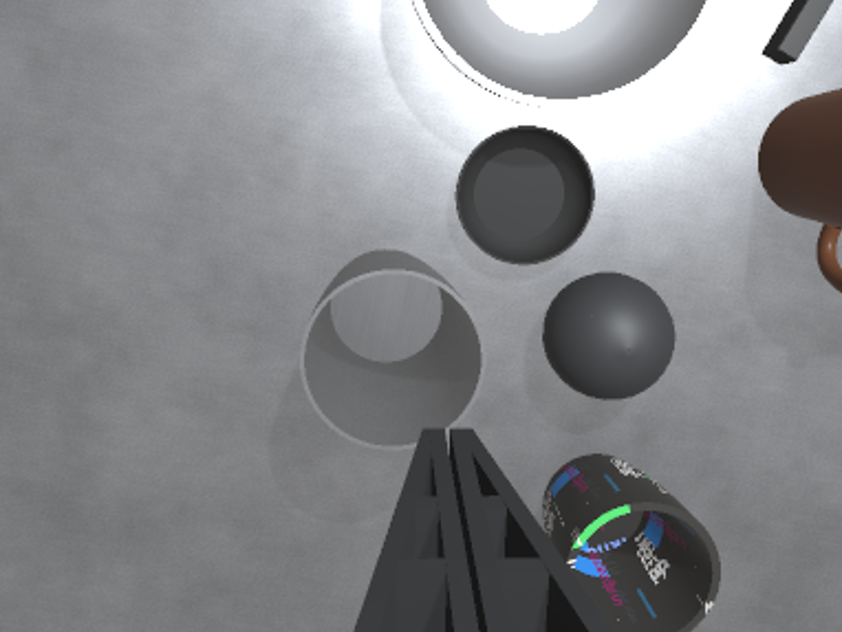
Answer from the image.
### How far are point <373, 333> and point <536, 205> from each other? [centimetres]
about 13 cm

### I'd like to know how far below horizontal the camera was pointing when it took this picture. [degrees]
about 77 degrees

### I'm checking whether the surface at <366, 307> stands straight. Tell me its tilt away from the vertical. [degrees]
about 90 degrees

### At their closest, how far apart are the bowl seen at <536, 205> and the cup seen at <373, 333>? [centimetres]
about 3 cm

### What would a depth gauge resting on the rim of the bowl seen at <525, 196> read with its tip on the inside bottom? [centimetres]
about 2 cm

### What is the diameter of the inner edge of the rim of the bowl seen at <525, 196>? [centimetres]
about 8 cm

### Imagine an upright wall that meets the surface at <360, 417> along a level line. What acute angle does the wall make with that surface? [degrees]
about 2 degrees

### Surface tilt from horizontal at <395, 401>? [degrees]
about 87 degrees

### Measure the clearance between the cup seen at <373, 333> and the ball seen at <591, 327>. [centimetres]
about 5 cm

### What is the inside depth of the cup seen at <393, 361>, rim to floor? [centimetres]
about 12 cm

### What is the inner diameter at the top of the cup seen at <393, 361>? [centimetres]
about 8 cm

